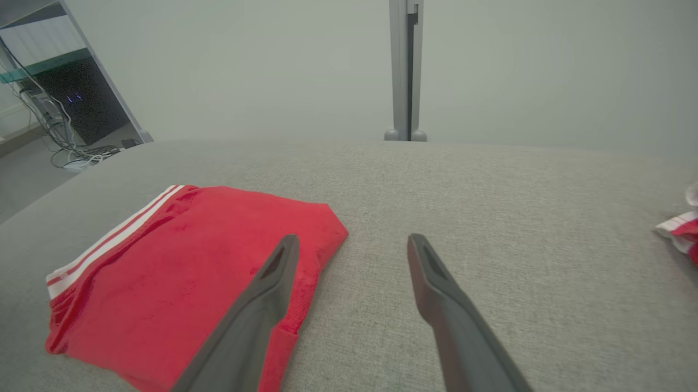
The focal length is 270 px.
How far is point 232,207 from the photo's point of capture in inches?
9.33

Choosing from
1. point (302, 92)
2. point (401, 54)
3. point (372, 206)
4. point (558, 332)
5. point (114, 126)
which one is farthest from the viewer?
point (114, 126)

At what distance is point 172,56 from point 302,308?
943 millimetres

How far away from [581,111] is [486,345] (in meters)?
0.709

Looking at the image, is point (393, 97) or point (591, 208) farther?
point (393, 97)

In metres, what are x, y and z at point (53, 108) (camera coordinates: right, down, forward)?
(-1.613, -0.593, 1.391)

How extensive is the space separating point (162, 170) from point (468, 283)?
1.564 feet

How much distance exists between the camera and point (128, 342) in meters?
0.176

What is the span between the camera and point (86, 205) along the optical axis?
380 millimetres

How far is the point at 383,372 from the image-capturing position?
0.535ft

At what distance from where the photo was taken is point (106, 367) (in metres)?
0.176

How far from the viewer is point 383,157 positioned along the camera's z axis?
360mm

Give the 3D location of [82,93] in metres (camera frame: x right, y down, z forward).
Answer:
(-1.534, -0.713, 1.481)

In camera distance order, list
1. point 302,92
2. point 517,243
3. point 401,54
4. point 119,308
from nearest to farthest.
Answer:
point 119,308 < point 517,243 < point 401,54 < point 302,92

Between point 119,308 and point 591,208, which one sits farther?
point 591,208

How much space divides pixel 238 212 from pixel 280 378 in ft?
0.443

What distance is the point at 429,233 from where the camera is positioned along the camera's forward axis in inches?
9.40

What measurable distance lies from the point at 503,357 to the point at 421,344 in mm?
122

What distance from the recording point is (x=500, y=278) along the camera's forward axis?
0.197m

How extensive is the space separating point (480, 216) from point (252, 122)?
792 mm

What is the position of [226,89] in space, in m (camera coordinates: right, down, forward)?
(-0.363, -0.382, 0.794)

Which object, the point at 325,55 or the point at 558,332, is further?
the point at 325,55

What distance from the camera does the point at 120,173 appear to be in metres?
0.462
